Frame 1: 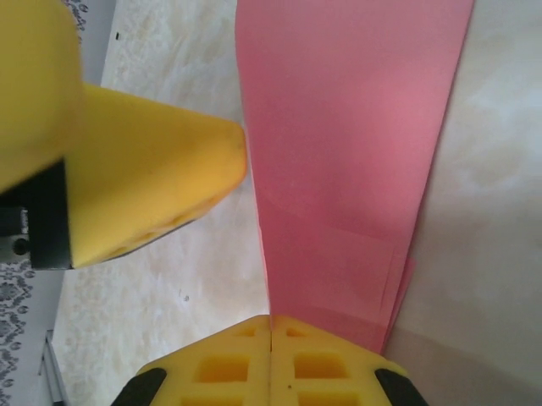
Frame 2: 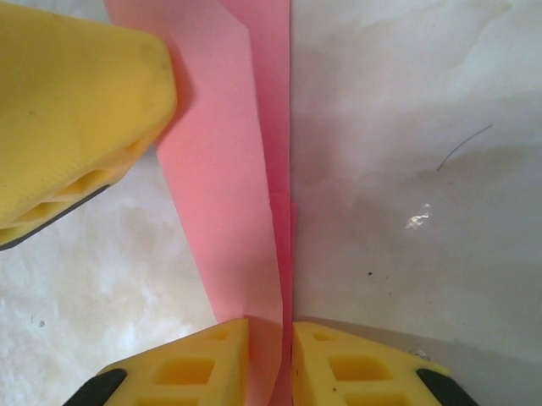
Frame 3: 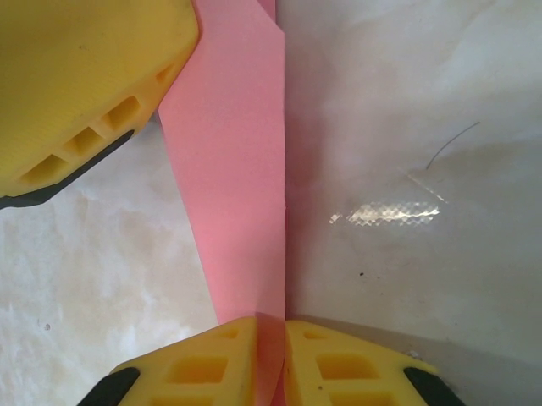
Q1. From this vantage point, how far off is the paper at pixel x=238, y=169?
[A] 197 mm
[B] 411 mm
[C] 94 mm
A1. C

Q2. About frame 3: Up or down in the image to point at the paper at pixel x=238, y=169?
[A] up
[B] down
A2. A

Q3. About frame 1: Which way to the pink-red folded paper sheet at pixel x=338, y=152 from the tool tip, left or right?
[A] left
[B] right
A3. B

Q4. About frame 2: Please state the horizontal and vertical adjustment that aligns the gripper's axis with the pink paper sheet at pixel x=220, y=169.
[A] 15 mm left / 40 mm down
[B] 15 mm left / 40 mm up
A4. B

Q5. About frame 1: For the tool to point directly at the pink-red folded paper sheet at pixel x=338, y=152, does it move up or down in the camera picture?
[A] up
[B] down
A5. A

